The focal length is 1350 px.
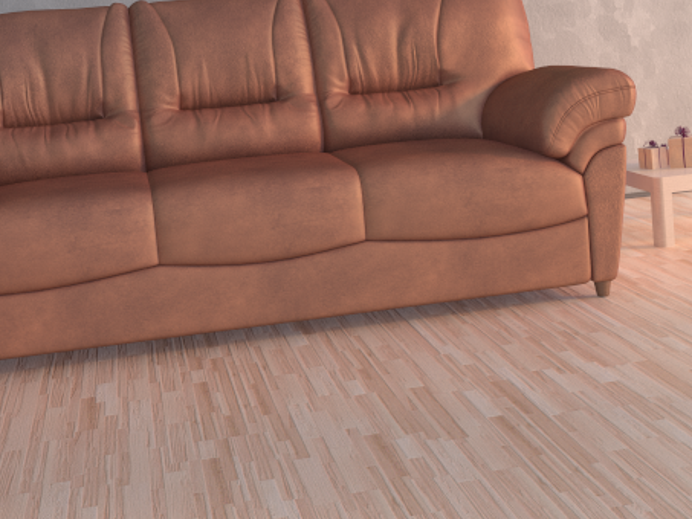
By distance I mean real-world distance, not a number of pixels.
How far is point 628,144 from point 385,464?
3.30 m

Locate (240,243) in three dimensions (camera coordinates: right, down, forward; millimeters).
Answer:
(-280, -44, 3632)

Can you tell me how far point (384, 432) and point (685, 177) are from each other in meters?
2.06

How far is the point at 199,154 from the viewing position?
417 cm

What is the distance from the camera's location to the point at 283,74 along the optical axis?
4.28 m

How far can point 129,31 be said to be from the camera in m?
4.30

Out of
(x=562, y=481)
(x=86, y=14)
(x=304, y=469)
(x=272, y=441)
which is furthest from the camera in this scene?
(x=86, y=14)

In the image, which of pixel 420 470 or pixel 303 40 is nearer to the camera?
pixel 420 470

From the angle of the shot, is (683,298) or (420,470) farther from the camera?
(683,298)

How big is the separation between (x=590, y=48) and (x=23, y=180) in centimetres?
251

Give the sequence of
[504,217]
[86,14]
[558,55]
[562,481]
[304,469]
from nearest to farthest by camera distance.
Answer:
[562,481] → [304,469] → [504,217] → [86,14] → [558,55]

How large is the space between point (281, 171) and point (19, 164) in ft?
2.90

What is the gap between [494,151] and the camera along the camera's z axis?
3.81 m

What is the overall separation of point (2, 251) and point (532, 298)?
149 centimetres

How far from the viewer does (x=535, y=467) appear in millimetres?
2542

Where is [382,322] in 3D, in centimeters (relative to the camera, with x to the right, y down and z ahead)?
(10, 18, 382)

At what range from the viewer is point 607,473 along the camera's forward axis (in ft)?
8.12

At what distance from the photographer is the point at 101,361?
3.70 meters

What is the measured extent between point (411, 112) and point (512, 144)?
1.26ft

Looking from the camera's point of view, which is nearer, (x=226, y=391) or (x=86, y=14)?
(x=226, y=391)

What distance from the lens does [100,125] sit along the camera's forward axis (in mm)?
4179

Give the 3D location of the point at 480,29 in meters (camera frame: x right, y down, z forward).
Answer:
(0.44, -0.76, 4.40)

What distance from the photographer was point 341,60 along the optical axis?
432cm
